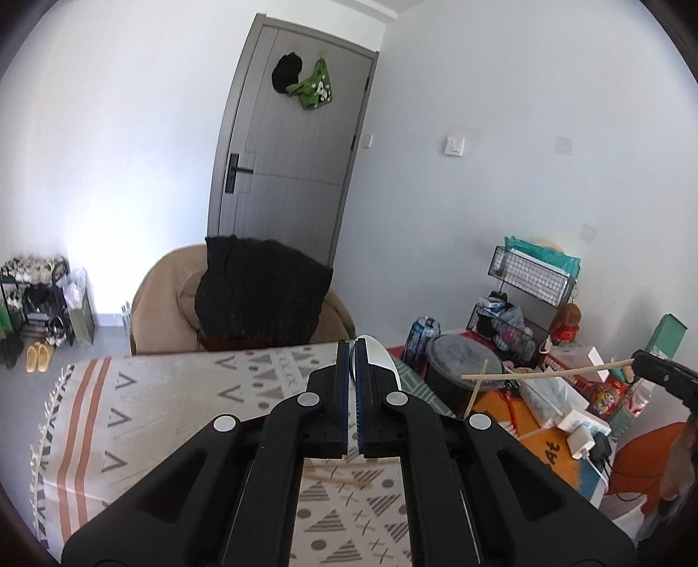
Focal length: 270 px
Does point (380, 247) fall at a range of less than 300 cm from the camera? yes
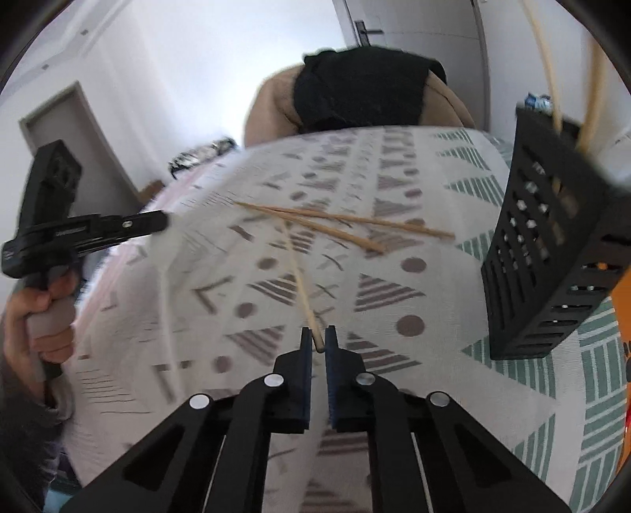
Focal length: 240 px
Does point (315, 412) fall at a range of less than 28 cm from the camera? yes
